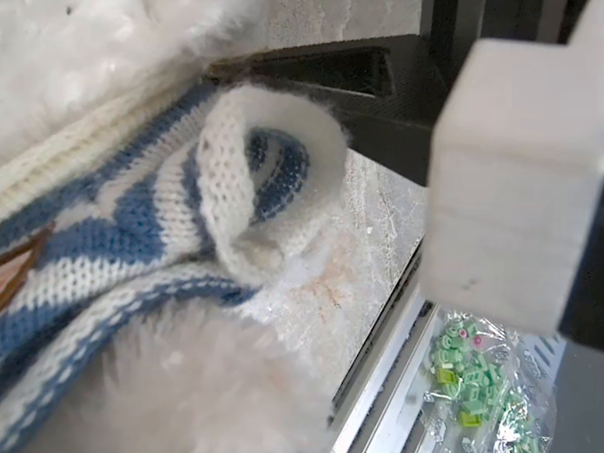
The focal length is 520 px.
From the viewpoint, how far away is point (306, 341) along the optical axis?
0.294 meters

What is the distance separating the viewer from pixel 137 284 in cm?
9.7

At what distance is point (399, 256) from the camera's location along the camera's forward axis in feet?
1.150

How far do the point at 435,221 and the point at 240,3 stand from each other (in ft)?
0.333

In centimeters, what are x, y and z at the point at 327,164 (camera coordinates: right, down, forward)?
(0.5, -1.3, 12.1)

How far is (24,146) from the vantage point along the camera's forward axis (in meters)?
0.118

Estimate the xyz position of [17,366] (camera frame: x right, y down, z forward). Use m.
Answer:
(-0.050, 0.023, 0.090)

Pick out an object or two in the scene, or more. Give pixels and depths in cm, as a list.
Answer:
- blue-and-white striped knit shirt [65, 261]: 9.6 cm

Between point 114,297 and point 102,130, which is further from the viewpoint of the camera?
point 102,130

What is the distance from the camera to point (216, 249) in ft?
0.350

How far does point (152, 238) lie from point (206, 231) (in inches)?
0.43

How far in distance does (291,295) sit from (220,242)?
19.2cm

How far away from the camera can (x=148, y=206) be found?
106 mm

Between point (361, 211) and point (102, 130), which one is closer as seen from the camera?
point (102, 130)

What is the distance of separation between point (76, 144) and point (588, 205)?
0.335 ft

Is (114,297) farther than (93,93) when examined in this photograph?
No

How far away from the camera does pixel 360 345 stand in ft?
1.035

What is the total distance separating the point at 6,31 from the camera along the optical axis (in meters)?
0.121
